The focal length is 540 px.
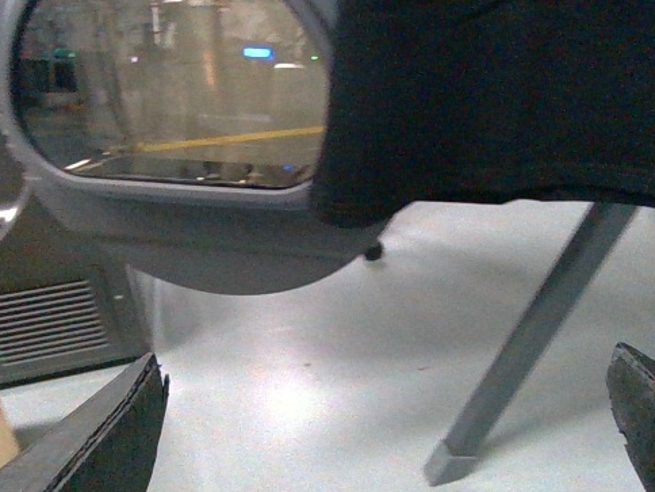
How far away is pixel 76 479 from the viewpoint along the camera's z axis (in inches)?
2.78

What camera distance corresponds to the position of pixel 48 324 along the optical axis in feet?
2.621

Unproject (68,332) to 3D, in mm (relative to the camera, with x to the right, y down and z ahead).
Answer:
(-392, 131, 814)

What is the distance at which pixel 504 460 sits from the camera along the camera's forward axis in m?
0.703

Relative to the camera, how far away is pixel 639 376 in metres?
0.089

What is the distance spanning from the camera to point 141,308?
2.804 feet

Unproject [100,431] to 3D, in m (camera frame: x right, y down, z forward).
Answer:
(-0.032, 0.027, 0.077)

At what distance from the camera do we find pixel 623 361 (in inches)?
3.71

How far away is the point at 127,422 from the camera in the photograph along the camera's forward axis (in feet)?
0.273

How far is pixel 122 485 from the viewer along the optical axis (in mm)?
83

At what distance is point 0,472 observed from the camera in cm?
7.0
